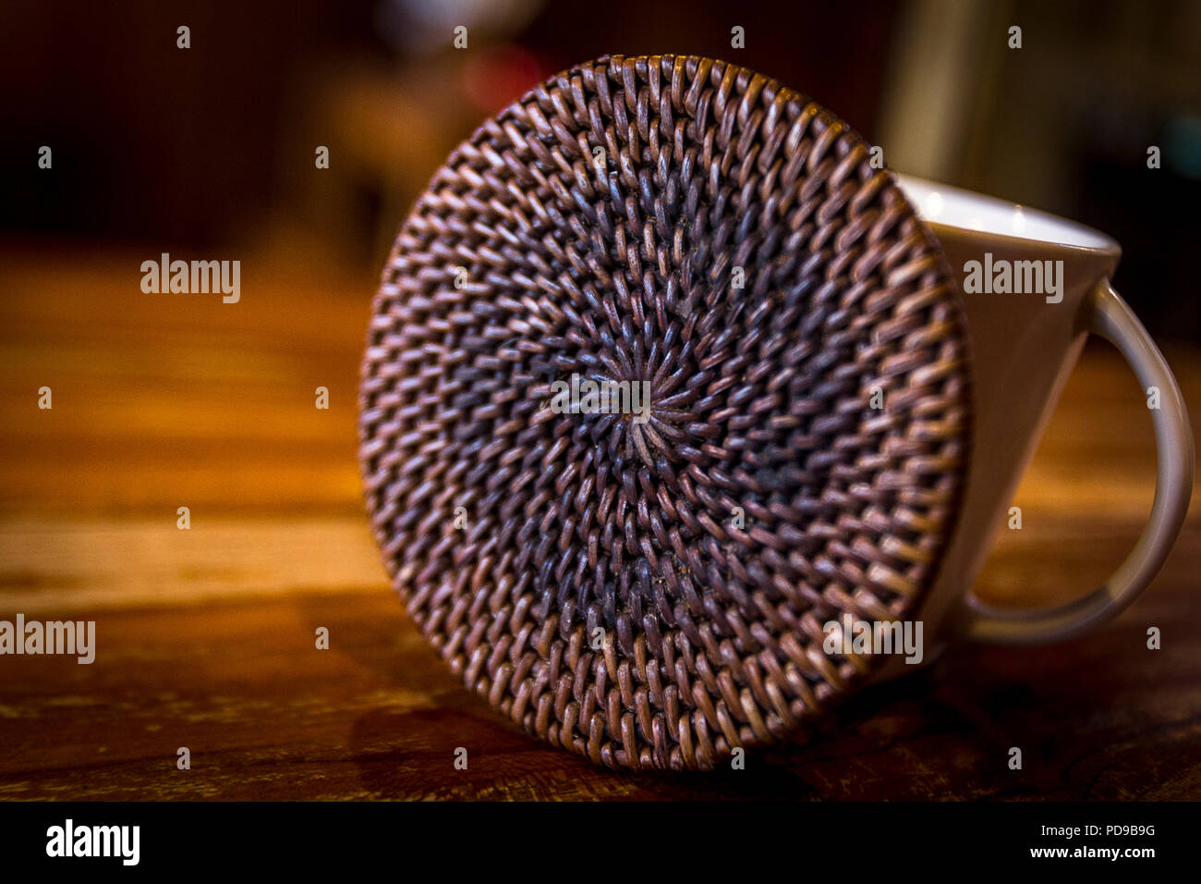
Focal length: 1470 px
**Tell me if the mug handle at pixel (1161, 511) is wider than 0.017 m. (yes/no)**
yes

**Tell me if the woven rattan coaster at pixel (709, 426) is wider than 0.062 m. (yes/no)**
yes

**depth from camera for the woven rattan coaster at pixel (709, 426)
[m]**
0.22 m

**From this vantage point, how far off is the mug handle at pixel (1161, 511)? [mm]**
238 mm

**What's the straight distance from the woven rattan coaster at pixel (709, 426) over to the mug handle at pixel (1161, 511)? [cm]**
8 cm

